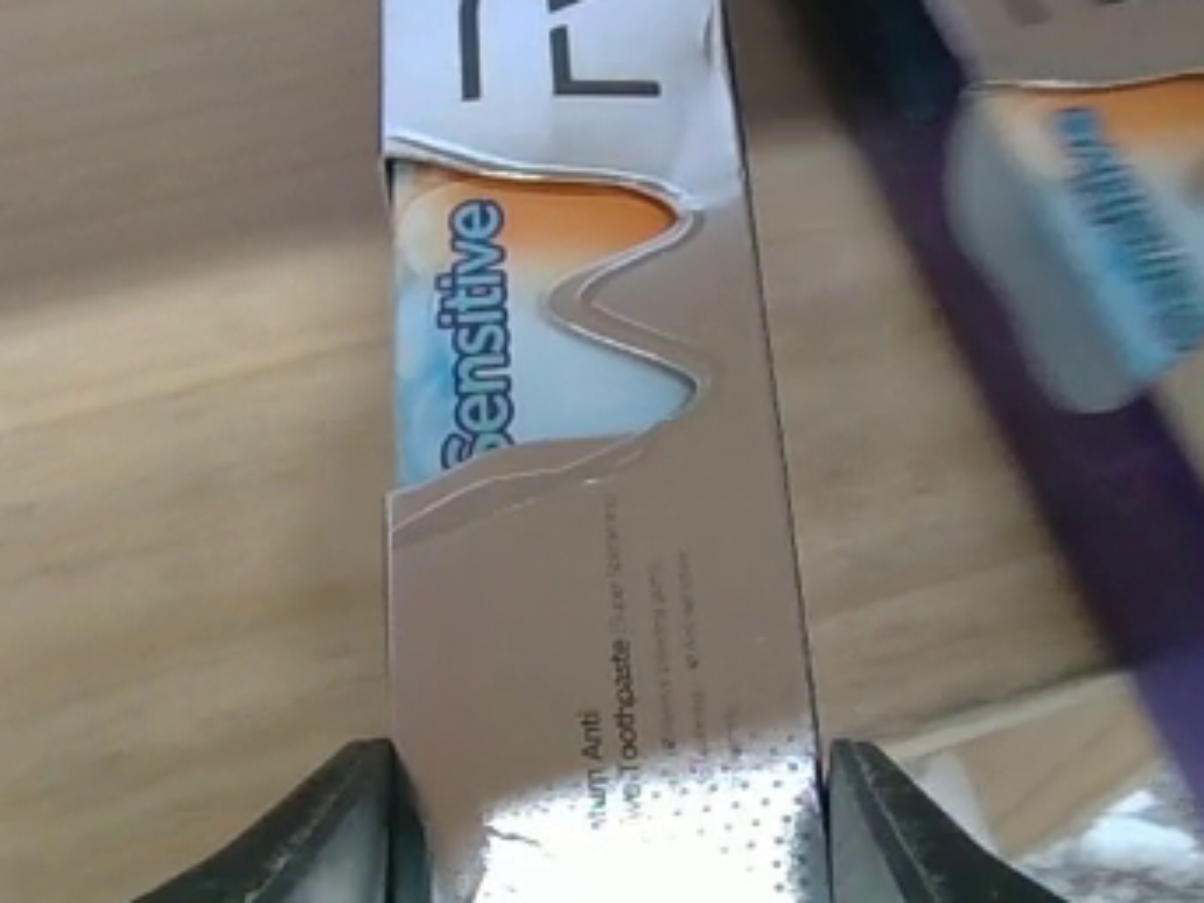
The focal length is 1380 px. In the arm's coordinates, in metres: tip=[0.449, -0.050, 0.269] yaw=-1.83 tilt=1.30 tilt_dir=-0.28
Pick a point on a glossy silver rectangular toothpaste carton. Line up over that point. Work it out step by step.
Glossy silver rectangular toothpaste carton: pixel (603, 726)
Spot straight below the gripper: (615, 777)
Error right in the picture ≈ -0.001 m
Error up in the picture ≈ 0.002 m
Picture right, in the arm's axes = (cos(yaw), sin(yaw)) = (cos(-1.83), sin(-1.83)) = (-0.256, -0.967)
Picture up, in the arm's axes = (-sin(yaw), cos(yaw)) = (0.967, -0.256)
Move = error right * picture right + error up * picture up = -0.001 * (-0.256, -0.967) + 0.002 * (0.967, -0.256) = (0.002, 0.000) m
Target = tip + move = (0.449, -0.050) + (0.002, 0.000) = (0.451, -0.050) m
Distance to move = sqrt(0.002^2 + 0.000^2) = 0.002 m
Lined up already (within 0.02 m)? 0.002 < 0.02, so yes
